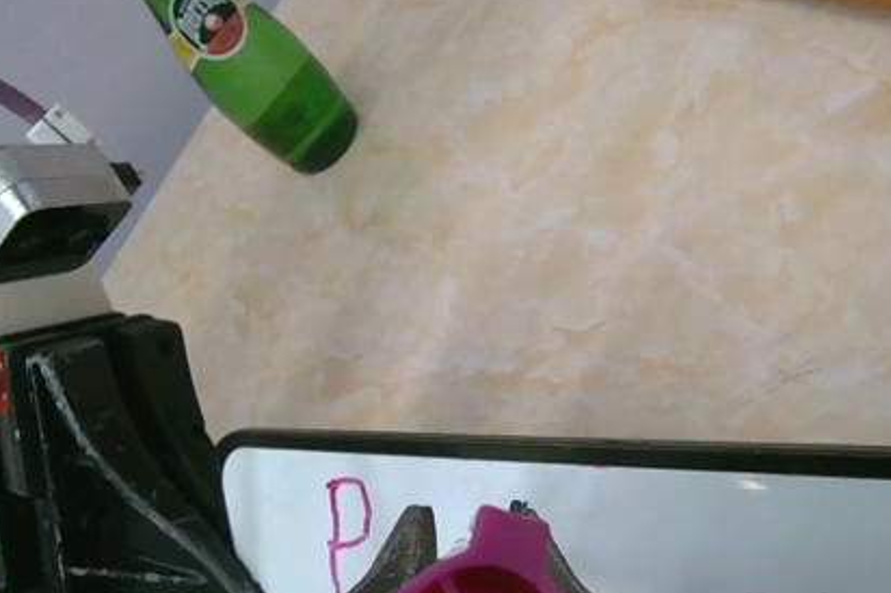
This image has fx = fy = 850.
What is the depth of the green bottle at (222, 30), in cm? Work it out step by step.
True size ≈ 5.3 cm
Edges: (186, 67), (249, 4)
Apparent size = sqrt((249 - 186)^2 + (67 - 4)^2) = 89 px
Depth = focal length * true size / apparent size = 850 * 5.3 / 89 = 50.6 cm
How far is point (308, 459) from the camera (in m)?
0.249
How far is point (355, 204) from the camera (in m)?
0.543
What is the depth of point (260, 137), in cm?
55.2
